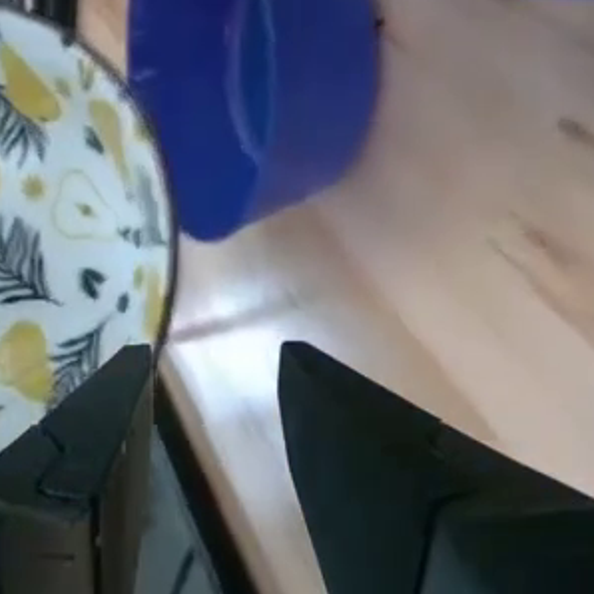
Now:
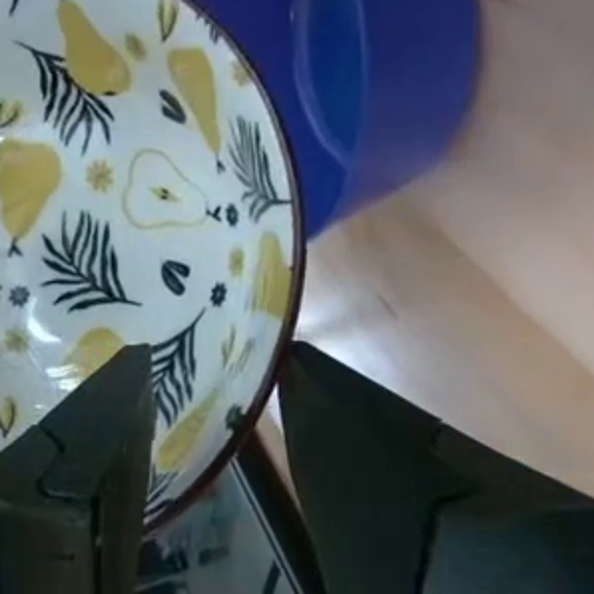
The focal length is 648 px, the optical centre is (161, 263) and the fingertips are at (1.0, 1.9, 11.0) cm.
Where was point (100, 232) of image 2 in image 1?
[31, 237]
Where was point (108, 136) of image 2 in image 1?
[42, 155]
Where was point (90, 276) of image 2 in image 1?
[19, 275]
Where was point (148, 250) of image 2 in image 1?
[71, 257]
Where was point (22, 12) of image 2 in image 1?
out of view
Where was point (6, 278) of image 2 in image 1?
out of view
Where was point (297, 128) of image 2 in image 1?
[226, 141]
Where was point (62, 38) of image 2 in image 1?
[2, 72]
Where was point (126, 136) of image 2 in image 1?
[57, 157]
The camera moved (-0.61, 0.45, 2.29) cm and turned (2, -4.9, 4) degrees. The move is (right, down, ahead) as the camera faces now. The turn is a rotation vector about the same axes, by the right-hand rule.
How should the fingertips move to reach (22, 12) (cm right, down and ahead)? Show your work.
Same point in image 1: out of view, so can't triangulate
Depth by eye ≈ 14.6 cm
Right of the camera = (x - centre x) * depth / focal length = (22 - 161) * 14.6 / 648 = -3.1 cm
Down from the camera = (y - centre y) * depth / focal length = (12 - 263) * 14.6 / 648 = -5.7 cm
From the fingertips = (right, down, depth) - fingertips = (-3.1, -5.7, 14.6) - (1.0, 1.9, 11.0) = (-4.1, -7.6, 3.6) cm
Between the fingers? no
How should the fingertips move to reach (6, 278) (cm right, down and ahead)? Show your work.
Same point in image 1: out of view, so can't triangulate
Depth by eye ≈ 17.4 cm
Right of the camera = (x - centre x) * depth / focal length = (6 - 161) * 17.4 / 648 = -4.2 cm
Down from the camera = (y - centre y) * depth / focal length = (278 - 263) * 17.4 / 648 = 0.4 cm
From the fingertips = (right, down, depth) - fingertips = (-4.2, 0.4, 17.4) - (1.0, 1.9, 11.0) = (-5.2, -1.5, 6.4) cm
Between the fingers? no
